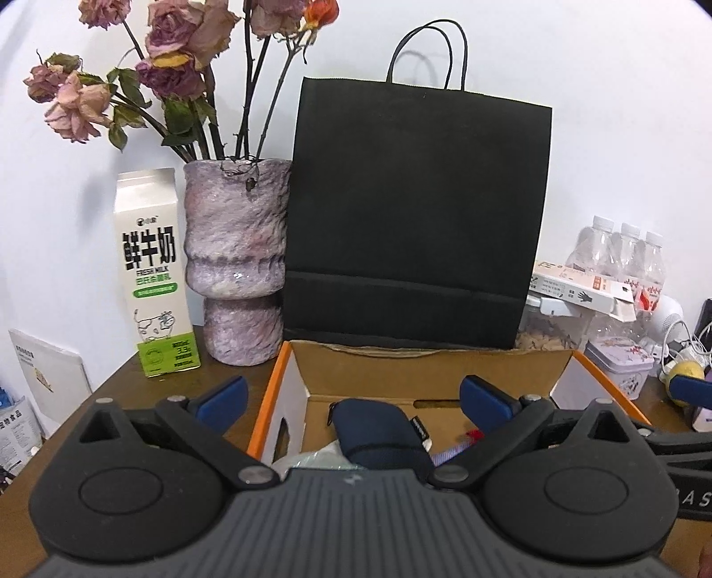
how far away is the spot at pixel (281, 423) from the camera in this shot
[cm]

The depth of the spot at pixel (281, 423) is 24 centimeters.

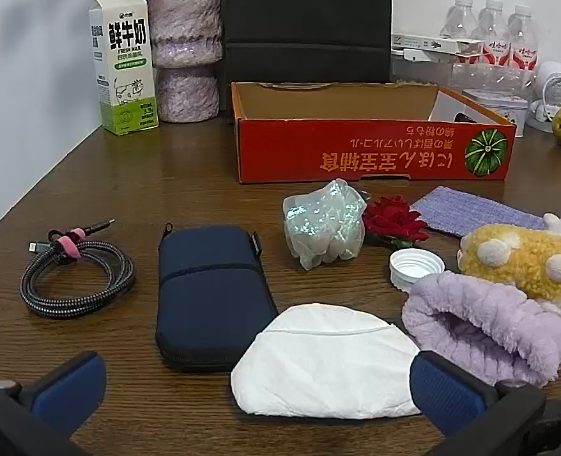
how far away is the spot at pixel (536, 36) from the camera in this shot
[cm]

The depth of the spot at pixel (536, 36) is 75 centimeters.

